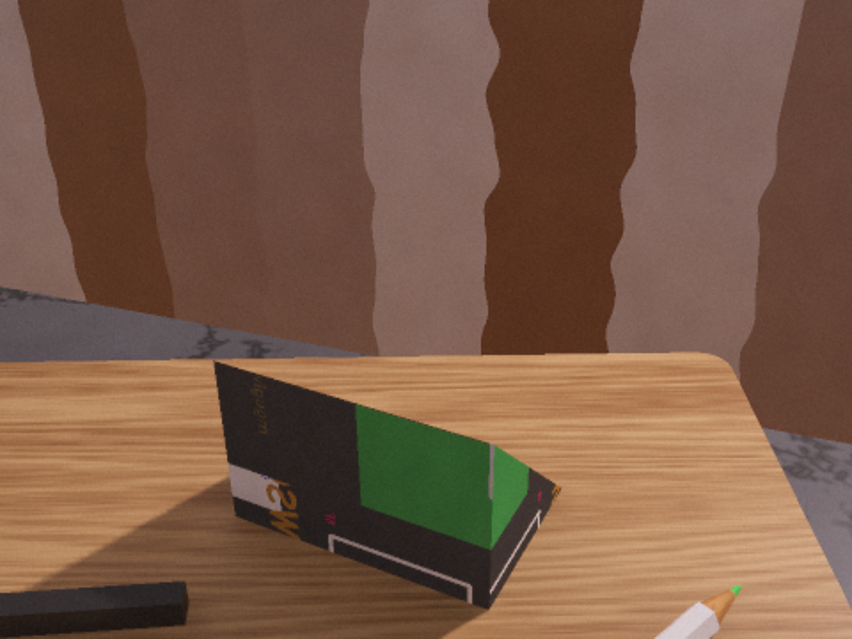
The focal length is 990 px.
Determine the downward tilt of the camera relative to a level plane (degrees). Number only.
31
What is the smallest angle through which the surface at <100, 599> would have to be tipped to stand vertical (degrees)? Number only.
89
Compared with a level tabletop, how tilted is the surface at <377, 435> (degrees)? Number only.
90
